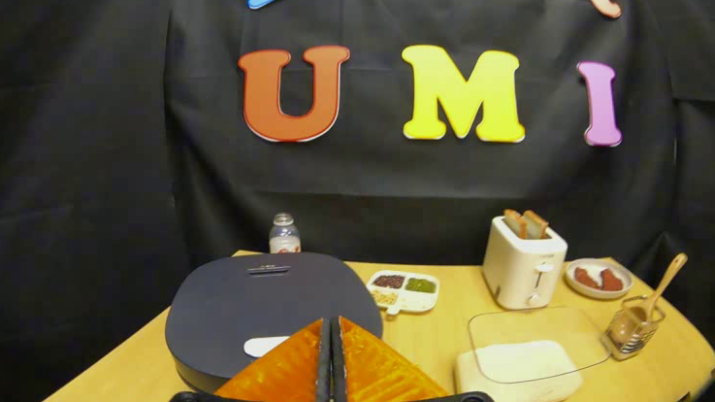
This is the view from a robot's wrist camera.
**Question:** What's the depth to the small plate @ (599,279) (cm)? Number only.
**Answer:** 54.5

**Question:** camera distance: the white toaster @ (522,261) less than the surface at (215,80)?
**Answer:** Yes

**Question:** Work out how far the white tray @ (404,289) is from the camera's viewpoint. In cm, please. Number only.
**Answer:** 61.0

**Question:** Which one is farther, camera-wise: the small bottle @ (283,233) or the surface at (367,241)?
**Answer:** surface at (367,241)

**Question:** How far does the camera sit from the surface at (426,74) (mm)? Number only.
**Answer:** 768

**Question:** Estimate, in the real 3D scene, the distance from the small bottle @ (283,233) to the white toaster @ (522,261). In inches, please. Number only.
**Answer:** 17.2

